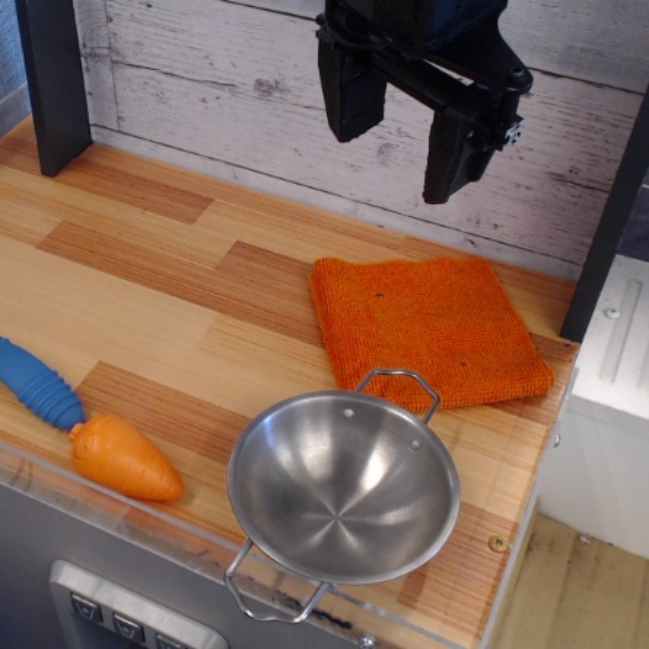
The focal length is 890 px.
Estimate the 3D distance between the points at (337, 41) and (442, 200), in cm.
7.6
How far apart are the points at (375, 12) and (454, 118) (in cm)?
5.0
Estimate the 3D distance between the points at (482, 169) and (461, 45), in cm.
5.6
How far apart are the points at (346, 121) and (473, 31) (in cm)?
7.4
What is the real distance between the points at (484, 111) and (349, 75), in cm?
6.7
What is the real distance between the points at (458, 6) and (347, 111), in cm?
7.4
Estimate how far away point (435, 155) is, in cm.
33.6
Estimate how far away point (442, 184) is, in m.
0.343
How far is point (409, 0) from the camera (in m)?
0.309
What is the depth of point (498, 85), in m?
0.302
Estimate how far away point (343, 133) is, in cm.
38.5
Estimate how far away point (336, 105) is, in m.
0.373
